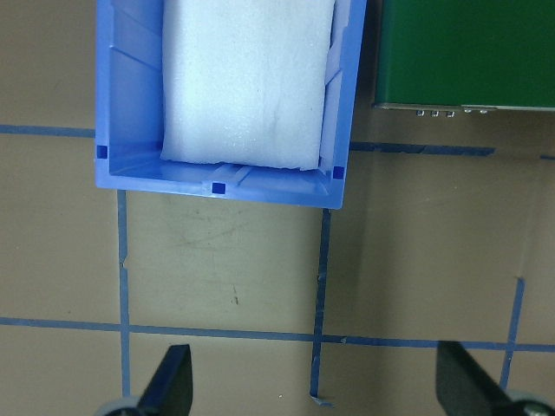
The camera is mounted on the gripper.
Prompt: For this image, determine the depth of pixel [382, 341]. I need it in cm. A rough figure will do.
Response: Approximately 50 cm.

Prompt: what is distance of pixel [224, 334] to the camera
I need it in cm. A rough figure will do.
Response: That's 50 cm.

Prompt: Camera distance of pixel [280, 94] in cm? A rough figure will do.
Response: About 41 cm from the camera.

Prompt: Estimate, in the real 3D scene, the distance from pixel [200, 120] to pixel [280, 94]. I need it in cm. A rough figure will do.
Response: 9 cm or so.

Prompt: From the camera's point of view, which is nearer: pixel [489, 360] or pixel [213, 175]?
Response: Pixel [213, 175] sits closer.

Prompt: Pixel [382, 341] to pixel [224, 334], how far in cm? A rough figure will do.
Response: Just about 20 cm.

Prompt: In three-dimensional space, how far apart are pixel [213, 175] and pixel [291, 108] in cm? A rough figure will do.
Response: Looks like 11 cm.

